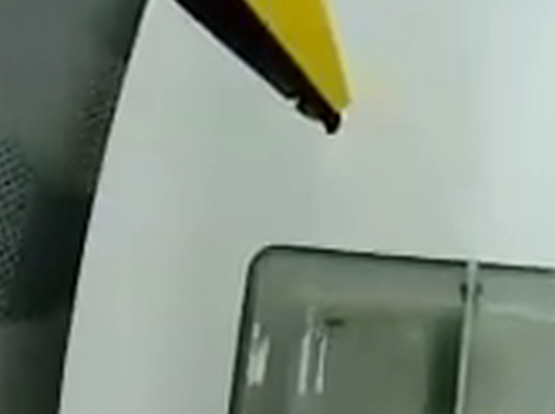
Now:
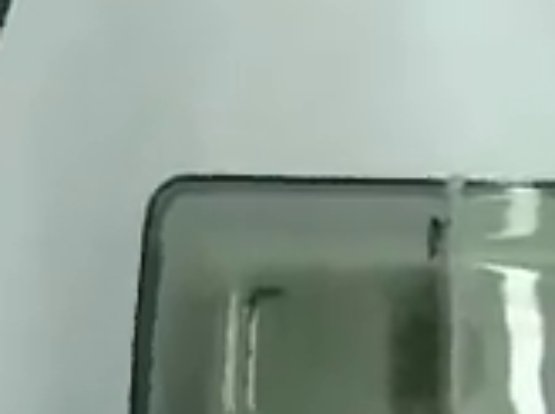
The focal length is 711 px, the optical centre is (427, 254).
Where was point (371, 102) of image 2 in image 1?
[431, 172]
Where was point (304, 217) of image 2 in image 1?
[365, 275]
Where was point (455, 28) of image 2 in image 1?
[505, 111]
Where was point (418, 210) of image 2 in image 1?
[451, 278]
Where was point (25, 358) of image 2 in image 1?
[141, 355]
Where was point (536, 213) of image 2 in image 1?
[540, 285]
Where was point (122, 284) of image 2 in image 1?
[223, 304]
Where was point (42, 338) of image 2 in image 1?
[156, 340]
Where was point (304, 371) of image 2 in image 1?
[360, 385]
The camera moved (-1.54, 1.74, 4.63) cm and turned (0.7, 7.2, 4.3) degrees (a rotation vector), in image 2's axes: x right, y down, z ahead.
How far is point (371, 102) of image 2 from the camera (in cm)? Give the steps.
Same point in image 1: (431, 172)
Lens distortion: small
With the camera's turn undone = (431, 172) rotated by (-0.7, -7.2, -4.3) degrees = (335, 183)
Shift in y = 183 - 102 = 81 px
Pixels from centre = 183 - 254 = -71 px
Depth = (focal length * move down - pixels from centre * move ahead) / shift = (711 * 1.74 - (-71) * 4.63) / 81 = (1237.14 - (-328.73)) / 81 = 1565.87 / 81 = 19.3 cm
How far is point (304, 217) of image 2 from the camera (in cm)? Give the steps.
Same point in image 1: (365, 275)
Lens distortion: small
With the camera's turn undone = (365, 275) rotated by (-0.7, -7.2, -4.3) degrees = (276, 292)
Shift in y = 292 - 217 = 75 px
Pixels from centre = 292 - 254 = 38 px
Depth = (focal length * move down - pixels from centre * move ahead) / shift = (711 * 1.74 - 38 * 4.63) / 75 = (1237.14 - 175.94) / 75 = 1061.2 / 75 = 14.1 cm
